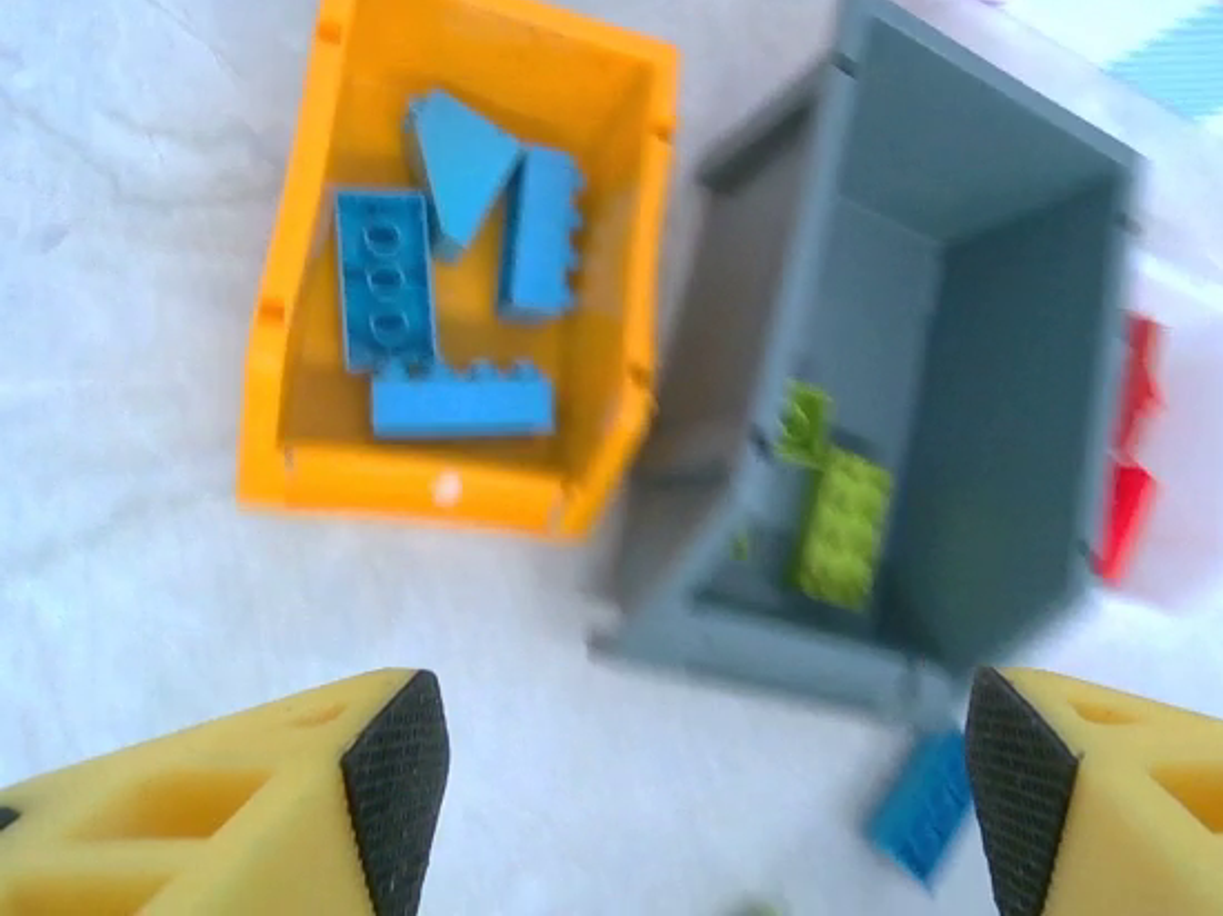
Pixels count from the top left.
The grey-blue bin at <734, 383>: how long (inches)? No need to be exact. Along its longest axis, the grey-blue bin at <734, 383> measures 10 in.
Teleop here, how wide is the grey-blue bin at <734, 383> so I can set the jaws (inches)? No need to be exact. The physical width of the grey-blue bin at <734, 383> comes out to 7 in.
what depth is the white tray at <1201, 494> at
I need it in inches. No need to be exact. The picture puts the white tray at <1201, 494> at a depth of 17 in.
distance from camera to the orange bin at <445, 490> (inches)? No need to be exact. Looking through the camera, the orange bin at <445, 490> is about 12 in away.
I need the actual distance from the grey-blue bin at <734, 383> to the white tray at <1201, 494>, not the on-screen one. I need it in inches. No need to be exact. A straight line from the grey-blue bin at <734, 383> to the white tray at <1201, 494> would be 11 in long.
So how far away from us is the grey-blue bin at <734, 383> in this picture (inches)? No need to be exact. The camera is separated from the grey-blue bin at <734, 383> by 12 in.
